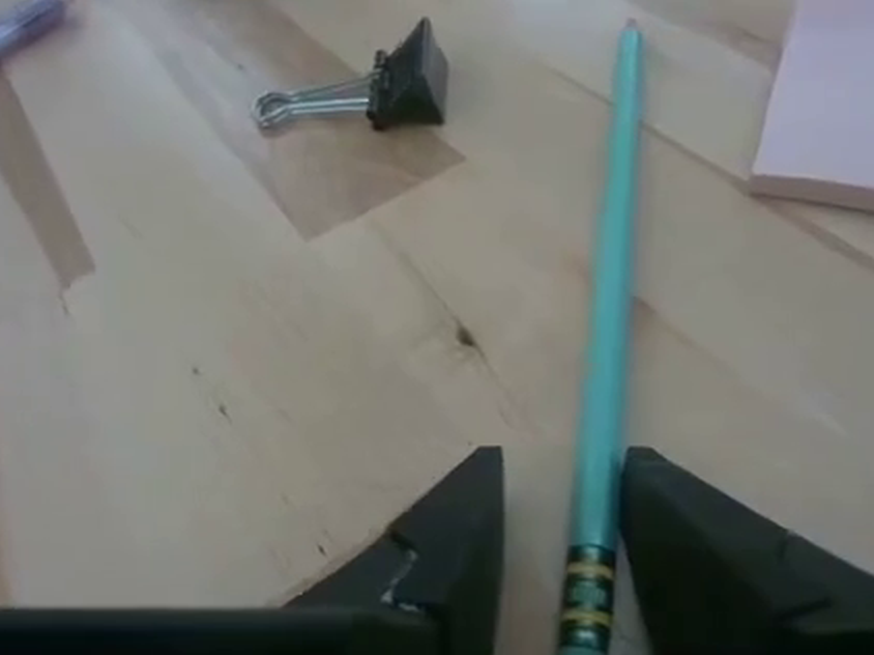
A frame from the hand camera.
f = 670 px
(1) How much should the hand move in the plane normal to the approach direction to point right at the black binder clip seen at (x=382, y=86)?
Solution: 3.7 centimeters left / 6.0 centimeters up
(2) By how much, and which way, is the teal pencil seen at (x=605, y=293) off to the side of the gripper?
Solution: 0.6 centimeters right
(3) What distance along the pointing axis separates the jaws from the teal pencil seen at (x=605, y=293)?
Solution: 0.8 centimeters
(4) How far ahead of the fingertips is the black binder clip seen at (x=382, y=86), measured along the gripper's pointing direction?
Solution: 6.0 centimeters
